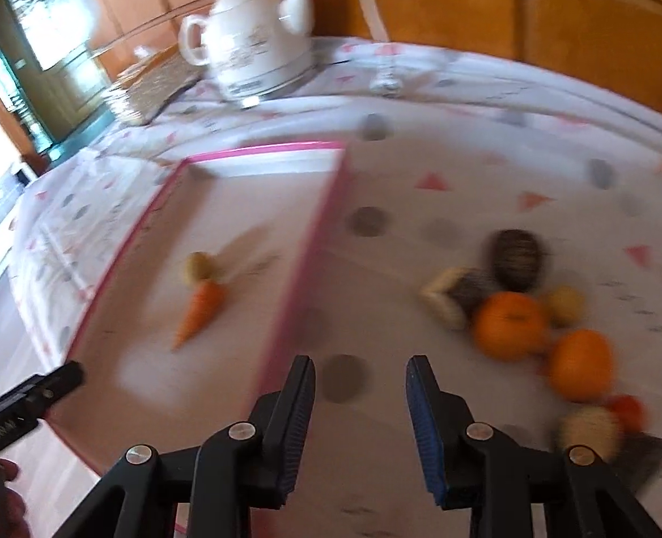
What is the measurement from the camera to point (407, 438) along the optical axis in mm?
168

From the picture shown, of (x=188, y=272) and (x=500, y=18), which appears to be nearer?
(x=188, y=272)

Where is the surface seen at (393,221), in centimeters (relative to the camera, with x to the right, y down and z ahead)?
(4.6, -3.6, 25.5)

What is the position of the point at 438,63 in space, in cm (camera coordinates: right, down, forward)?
(13.3, -26.5, 37.5)

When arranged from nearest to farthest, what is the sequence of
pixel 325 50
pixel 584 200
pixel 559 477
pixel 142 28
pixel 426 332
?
1. pixel 559 477
2. pixel 426 332
3. pixel 584 200
4. pixel 325 50
5. pixel 142 28

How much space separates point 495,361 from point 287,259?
158 millimetres

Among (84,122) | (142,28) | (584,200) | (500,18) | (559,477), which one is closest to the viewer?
(559,477)

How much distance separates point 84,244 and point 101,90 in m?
4.135

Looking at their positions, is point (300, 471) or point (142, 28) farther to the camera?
point (142, 28)

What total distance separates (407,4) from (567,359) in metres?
0.448

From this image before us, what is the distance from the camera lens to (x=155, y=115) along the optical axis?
0.561 meters

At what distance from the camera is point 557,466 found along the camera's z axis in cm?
5.9

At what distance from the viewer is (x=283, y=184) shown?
30.6 centimetres

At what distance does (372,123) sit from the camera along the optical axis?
315 mm

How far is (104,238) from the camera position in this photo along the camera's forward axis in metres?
0.356

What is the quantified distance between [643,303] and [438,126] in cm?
23.2

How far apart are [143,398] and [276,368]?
11.7 centimetres

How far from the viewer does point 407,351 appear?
197 millimetres

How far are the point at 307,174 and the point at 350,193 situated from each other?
0.050 m

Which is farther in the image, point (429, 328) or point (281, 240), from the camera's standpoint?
point (281, 240)

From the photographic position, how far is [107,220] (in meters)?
0.381

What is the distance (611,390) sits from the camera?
149 mm

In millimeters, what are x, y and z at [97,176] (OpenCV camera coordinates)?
(-404, -158, 485)
